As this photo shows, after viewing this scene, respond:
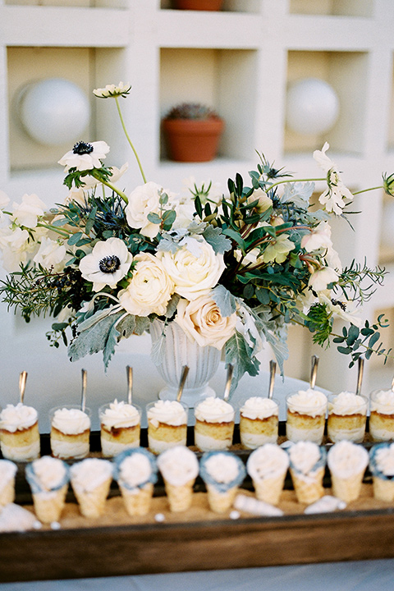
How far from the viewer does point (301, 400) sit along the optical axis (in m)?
1.15

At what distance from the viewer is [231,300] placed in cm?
112

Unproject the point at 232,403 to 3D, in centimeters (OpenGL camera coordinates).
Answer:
(7, -22, -145)

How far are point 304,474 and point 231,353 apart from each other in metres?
0.31

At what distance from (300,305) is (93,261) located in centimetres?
39

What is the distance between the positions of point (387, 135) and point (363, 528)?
2194mm

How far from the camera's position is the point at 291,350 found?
9.53 feet

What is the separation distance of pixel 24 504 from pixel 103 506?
11 cm

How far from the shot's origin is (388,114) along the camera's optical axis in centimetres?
256

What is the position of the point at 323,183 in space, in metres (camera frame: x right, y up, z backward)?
(0.46, 0.40, -2.52)

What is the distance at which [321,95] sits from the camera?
90.7 inches

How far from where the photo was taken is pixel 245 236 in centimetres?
118

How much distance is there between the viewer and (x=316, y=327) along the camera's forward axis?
1.23m

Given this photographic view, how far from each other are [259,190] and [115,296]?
31cm

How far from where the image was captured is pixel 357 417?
114 cm

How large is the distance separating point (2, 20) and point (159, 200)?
0.97 metres

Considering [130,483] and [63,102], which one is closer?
[130,483]

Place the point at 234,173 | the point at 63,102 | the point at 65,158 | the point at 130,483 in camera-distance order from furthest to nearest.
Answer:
the point at 234,173, the point at 63,102, the point at 65,158, the point at 130,483

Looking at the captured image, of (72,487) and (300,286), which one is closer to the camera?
(72,487)

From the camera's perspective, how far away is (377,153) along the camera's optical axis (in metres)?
2.50

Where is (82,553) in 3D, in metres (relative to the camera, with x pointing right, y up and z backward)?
(-0.14, -0.31, -0.83)

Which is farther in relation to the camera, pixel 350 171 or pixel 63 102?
pixel 350 171

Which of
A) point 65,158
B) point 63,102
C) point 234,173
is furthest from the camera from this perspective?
point 234,173
